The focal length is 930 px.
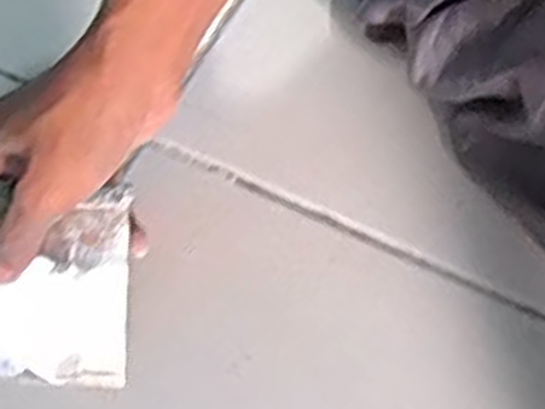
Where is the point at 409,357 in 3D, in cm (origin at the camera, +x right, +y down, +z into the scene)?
(6.2, 6.8, 41.8)

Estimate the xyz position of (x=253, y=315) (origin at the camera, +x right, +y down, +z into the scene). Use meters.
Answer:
(-0.009, 0.051, 0.431)

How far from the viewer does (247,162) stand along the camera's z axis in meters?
0.47

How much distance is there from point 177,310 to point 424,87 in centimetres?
15.6

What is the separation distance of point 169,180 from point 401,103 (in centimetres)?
12.4

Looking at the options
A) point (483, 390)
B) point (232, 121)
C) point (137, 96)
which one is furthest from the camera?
point (232, 121)

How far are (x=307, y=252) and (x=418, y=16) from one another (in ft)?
0.41

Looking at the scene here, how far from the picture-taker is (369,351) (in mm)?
420

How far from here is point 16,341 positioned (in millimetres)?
421

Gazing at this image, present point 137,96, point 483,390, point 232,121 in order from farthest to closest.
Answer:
point 232,121
point 483,390
point 137,96

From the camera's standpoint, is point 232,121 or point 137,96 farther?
point 232,121

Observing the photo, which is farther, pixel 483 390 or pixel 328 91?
pixel 328 91

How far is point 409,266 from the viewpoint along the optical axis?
0.43 m

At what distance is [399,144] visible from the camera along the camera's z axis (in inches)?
18.31

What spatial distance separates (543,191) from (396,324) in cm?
9.5

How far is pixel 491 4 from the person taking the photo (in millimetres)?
418

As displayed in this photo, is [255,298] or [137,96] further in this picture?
[255,298]

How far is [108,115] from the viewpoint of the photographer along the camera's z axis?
0.37m

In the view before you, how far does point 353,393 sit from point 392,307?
0.04 meters

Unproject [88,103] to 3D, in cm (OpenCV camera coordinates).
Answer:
(-7.1, -3.9, 36.2)

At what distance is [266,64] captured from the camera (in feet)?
1.62

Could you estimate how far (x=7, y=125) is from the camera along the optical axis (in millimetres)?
376

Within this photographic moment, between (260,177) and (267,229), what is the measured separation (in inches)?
1.16
